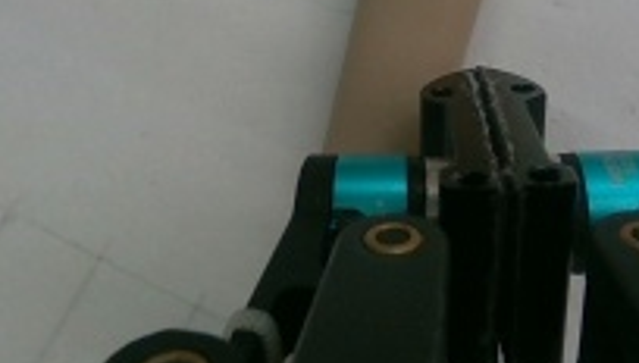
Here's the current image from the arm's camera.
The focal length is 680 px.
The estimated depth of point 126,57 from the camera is 0.131 metres.
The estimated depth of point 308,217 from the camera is 0.082 metres.
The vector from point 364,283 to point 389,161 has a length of 0.024 metres.
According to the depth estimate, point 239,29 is 0.131 metres from the camera.
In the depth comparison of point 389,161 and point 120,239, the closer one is point 389,161.
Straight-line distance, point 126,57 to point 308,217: 0.066 metres.
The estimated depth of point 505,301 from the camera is 0.079 metres.
